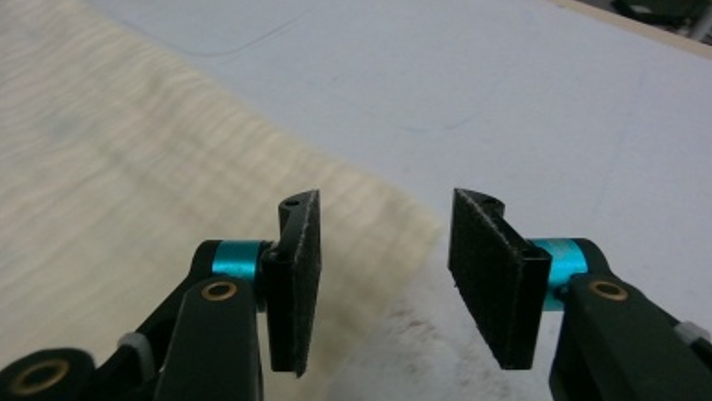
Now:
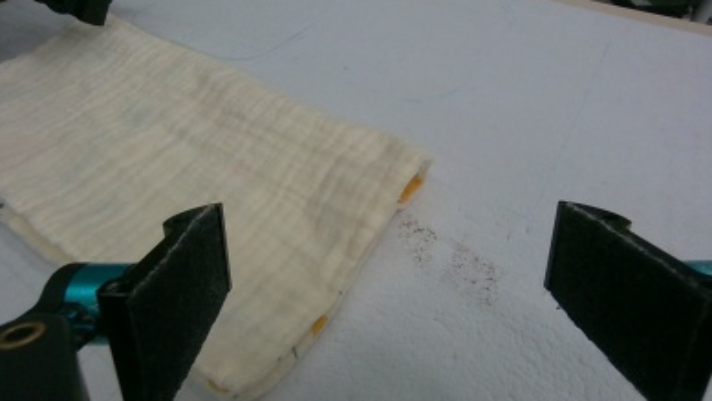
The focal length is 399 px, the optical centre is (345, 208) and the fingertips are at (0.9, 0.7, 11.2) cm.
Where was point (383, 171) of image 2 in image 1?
[384, 245]
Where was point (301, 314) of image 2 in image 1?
out of view
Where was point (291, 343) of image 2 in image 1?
out of view
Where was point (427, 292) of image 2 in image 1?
out of view
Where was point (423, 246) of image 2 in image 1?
[419, 349]
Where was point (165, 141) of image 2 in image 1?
[92, 168]
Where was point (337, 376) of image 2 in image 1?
out of view
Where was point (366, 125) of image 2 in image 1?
[361, 167]
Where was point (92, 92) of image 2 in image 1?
[8, 85]
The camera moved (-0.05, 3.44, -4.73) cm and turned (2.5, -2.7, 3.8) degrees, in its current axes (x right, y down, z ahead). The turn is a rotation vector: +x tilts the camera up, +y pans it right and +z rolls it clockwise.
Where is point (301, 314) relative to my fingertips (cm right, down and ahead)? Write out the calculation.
Same point in image 1: out of view, so can't triangulate
Depth ≈ 15.6 cm
Right of the camera = (x − centre x) × depth ÷ focal length = (301 − 345) × 15.6 ÷ 399 = -1.7 cm
Down from the camera = (y − centre y) × depth ÷ focal length = (314 − 208) × 15.6 ÷ 399 = 4.1 cm
Offset = (right, down, depth) − fingertips = (-1.7, 4.1, 15.6) − (0.9, 0.7, 11.2) = (-2.6, 3.4, 4.4) cm
If I closed now, would that point be between the fingertips? no
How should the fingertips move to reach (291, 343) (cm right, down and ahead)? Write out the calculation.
Same point in image 1: out of view, so can't triangulate
Depth ≈ 14.8 cm
Right of the camera = (x − centre x) × depth ÷ focal length = (291 − 345) × 14.8 ÷ 399 = -2.0 cm
Down from the camera = (y − centre y) × depth ÷ focal length = (343 − 208) × 14.8 ÷ 399 = 5.0 cm
Offset = (right, down, depth) − fingertips = (-2.0, 5.0, 14.8) − (0.9, 0.7, 11.2) = (-2.9, 4.3, 3.6) cm
If I closed now, would that point be between the fingertips? no
